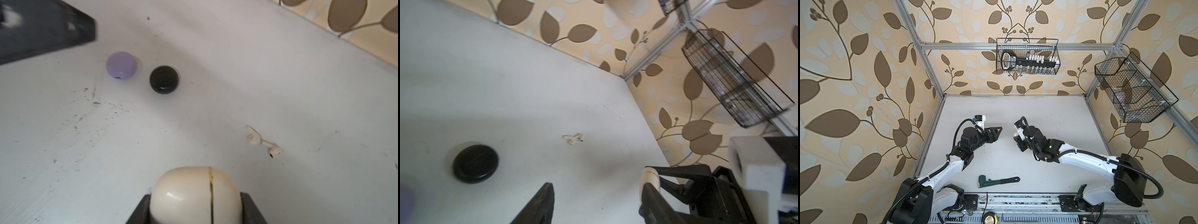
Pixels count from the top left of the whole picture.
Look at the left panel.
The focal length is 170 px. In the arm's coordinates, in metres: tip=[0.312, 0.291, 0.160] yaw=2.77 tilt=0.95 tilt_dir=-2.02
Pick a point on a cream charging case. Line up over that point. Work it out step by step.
Cream charging case: pixel (190, 218)
Where the gripper would land: (193, 205)
Gap right in the picture ≈ -0.004 m
Gap up in the picture ≈ -0.005 m
Picture right, in the arm's axes = (cos(yaw), sin(yaw)) = (cos(2.77), sin(2.77)) = (-0.932, 0.363)
Picture up, in the arm's axes = (-sin(yaw), cos(yaw)) = (-0.363, -0.932)
Move = gap right × picture right + gap up × picture up = -0.004 × (-0.932, 0.363) + (-0.005) × (-0.363, -0.932) = (0.006, 0.003) m
Target = tip + move = (0.312, 0.291) + (0.006, 0.003) = (0.318, 0.294) m
Length of the move = √(0.006² + 0.003²) = 0.007 m
Lined up before moving (within 0.02 m)? 0.007 < 0.02, so yes
